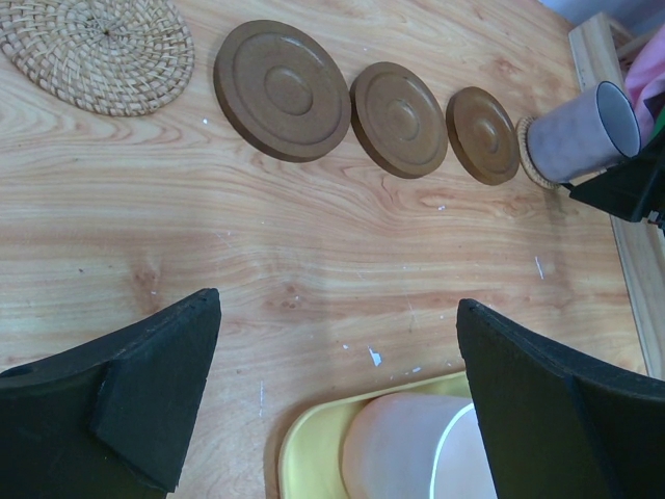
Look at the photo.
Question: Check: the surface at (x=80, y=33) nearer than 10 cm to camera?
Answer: Nope

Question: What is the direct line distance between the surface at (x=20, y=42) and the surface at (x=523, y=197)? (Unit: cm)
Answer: 46.1 cm

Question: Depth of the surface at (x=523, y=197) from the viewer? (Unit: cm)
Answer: 46.6 cm

